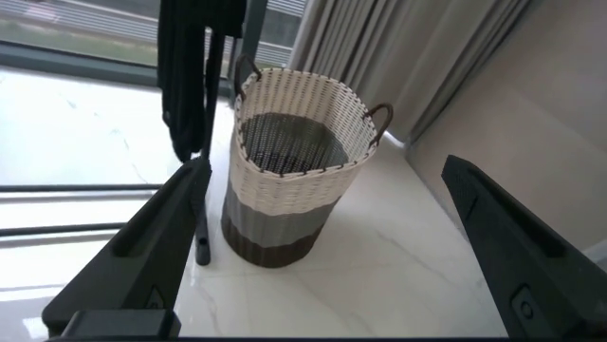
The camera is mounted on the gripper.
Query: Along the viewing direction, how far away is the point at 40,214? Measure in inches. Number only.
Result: 37
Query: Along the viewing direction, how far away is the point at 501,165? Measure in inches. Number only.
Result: 57
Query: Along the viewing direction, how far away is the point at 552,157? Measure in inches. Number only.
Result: 50
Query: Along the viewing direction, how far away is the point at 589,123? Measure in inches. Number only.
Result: 46
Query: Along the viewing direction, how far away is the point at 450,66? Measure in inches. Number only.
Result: 66
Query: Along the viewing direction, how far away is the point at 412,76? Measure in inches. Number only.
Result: 66
